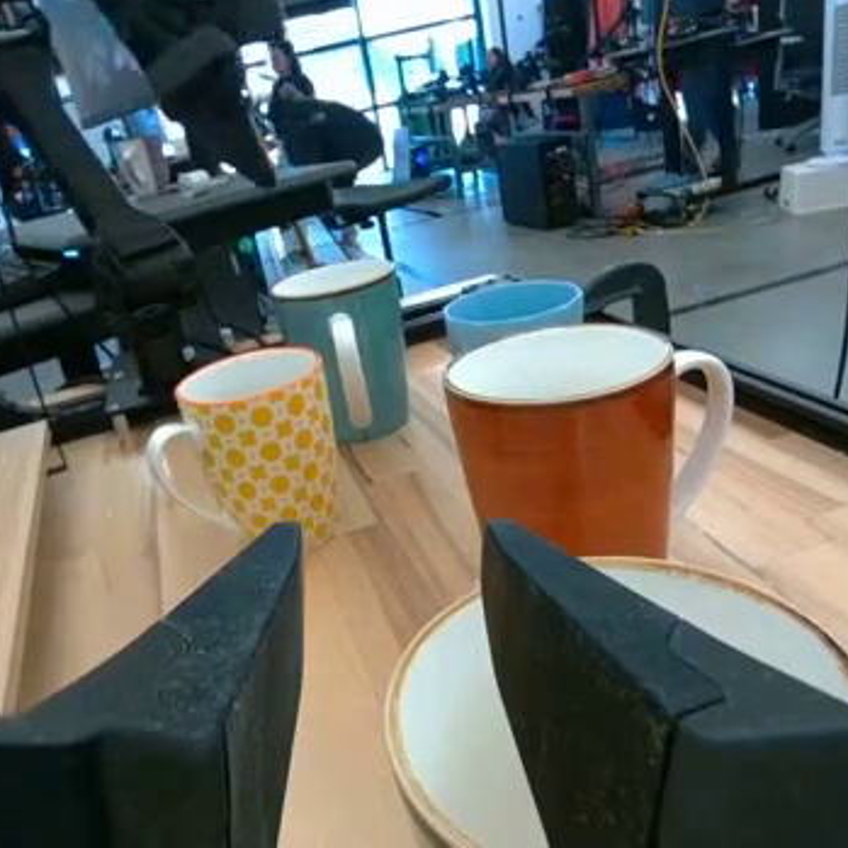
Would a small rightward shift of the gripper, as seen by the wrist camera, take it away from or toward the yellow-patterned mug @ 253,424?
away from
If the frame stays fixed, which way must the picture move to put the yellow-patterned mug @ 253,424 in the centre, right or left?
right
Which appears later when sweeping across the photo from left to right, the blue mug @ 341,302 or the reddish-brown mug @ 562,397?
the reddish-brown mug
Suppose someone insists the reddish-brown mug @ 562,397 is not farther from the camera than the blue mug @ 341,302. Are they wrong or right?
right
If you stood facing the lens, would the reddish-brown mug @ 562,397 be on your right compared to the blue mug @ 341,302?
no
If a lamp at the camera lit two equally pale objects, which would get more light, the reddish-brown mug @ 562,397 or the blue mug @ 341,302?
the reddish-brown mug
